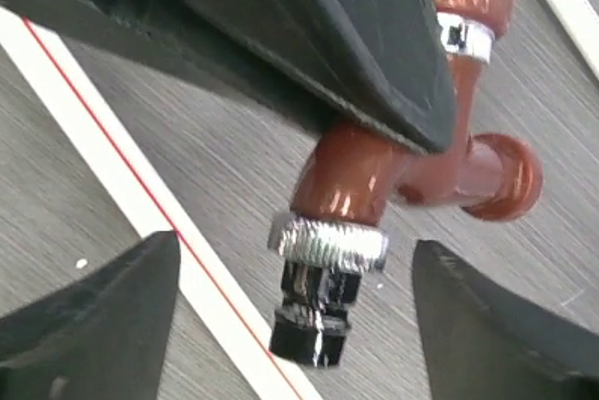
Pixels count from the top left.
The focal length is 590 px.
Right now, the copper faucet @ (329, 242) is 3.7 centimeters from the gripper tips.
